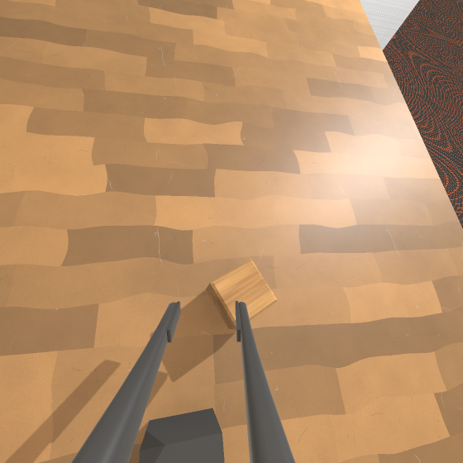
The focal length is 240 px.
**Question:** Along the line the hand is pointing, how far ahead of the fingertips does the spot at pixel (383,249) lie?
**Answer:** Projected onto the approach axis, the distance from the fingertips to the spot at pixel (383,249) comes to 7.3 centimeters.

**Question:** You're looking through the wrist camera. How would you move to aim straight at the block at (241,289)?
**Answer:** Getting the TCP in line with the block at (241,289) takes 1.8 centimeters to the right and 0.5 centimeters up.

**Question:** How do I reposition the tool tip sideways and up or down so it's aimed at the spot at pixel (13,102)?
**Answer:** You point straight at the spot at pixel (13,102) after moving 14.8 centimeters to the left and 11.6 centimeters up.

